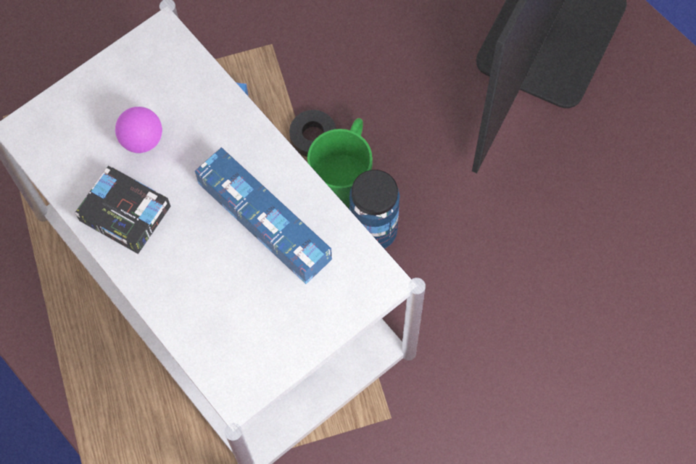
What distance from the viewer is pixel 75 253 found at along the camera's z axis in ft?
6.028

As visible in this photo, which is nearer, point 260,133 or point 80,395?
point 260,133

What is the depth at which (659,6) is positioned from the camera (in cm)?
272.9

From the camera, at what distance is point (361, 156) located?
74.02 inches

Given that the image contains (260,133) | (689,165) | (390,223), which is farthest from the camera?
(689,165)

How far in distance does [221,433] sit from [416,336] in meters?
0.294

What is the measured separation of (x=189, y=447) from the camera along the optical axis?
175.3 centimetres

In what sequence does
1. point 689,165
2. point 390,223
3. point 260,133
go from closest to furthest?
point 260,133, point 390,223, point 689,165

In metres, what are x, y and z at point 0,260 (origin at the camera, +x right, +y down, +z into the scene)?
(-0.495, 0.041, 1.854)

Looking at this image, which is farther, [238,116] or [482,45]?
[482,45]

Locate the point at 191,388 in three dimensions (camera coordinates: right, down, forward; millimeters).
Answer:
(-212, 212, 1765)

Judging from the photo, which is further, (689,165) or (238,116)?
(689,165)

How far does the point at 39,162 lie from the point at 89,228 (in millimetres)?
111

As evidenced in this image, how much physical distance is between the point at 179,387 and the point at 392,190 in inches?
15.72

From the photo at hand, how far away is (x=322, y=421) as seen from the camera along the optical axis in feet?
5.768

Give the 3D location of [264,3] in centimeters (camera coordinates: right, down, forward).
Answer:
(-12.8, -35.1, 200.3)

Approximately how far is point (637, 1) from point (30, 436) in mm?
1332

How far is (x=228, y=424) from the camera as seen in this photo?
147.2 cm

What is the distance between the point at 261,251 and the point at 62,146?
0.284m

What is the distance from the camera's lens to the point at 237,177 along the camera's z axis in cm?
153.9

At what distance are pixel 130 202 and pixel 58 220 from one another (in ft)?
1.152

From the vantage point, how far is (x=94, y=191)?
1548 millimetres

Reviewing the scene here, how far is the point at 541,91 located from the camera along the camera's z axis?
1.932 m
